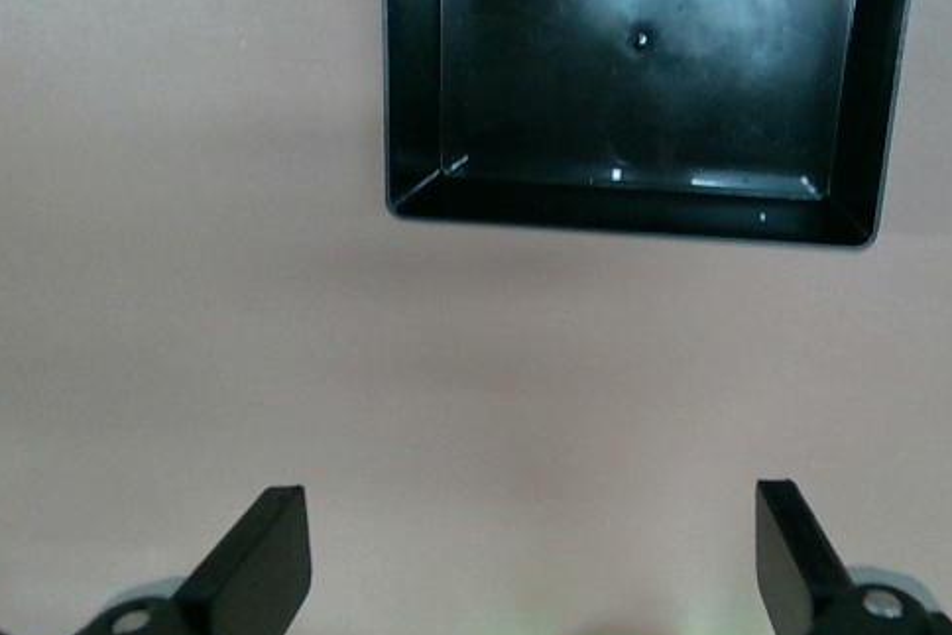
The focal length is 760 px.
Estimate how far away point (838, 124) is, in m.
0.568
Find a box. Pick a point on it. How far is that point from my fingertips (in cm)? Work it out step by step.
Where the fingertips would meet: pixel (533, 496), depth ≈ 16.4 cm
Box: pixel (416, 20), depth ≈ 53.7 cm
Ahead = object depth - fingertip depth = 53.7 - 16.4 = 37.3 cm
Right of the fingertips ≈ -10.7 cm
Down from the fingertips ≈ -20.0 cm
Distance = sqrt(ahead^2 + right^2 + down^2) = sqrt(37.3^2 + (-10.7)^2 + (-20.0)^2) = 43.7 cm
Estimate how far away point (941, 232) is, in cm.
58.0
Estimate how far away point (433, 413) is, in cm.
66.3
